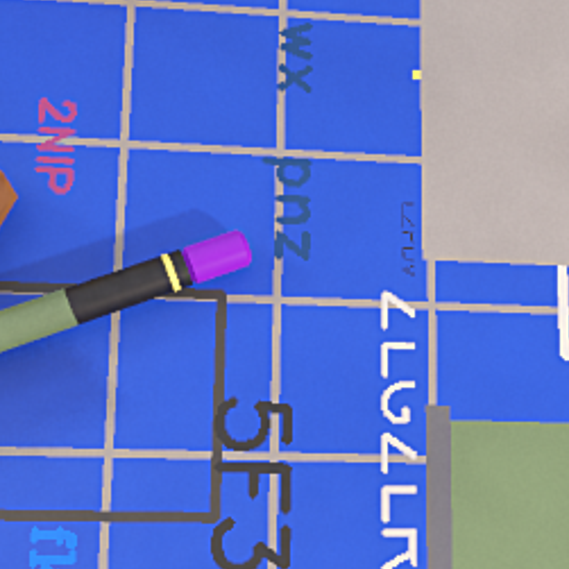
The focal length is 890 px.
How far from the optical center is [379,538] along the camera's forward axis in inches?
6.75

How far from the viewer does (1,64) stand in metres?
0.198

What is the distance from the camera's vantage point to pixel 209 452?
175 millimetres

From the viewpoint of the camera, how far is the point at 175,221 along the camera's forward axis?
0.190 m

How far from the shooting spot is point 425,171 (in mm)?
196

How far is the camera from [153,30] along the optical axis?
0.203 metres
